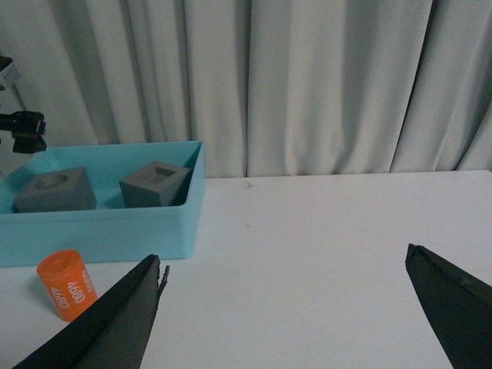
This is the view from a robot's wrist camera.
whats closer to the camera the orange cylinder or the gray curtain That's the orange cylinder.
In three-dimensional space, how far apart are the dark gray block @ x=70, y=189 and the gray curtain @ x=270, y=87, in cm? 39 centimeters or so.
